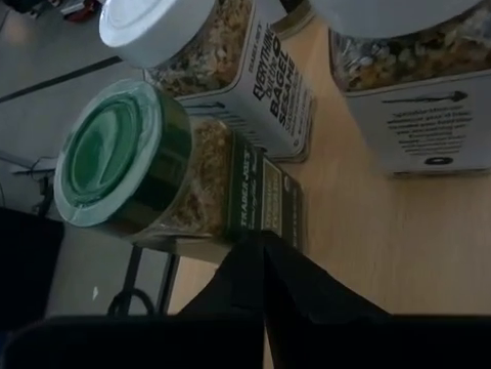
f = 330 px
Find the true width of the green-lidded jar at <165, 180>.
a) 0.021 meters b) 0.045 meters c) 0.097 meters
b

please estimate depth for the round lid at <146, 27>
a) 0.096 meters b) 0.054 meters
a

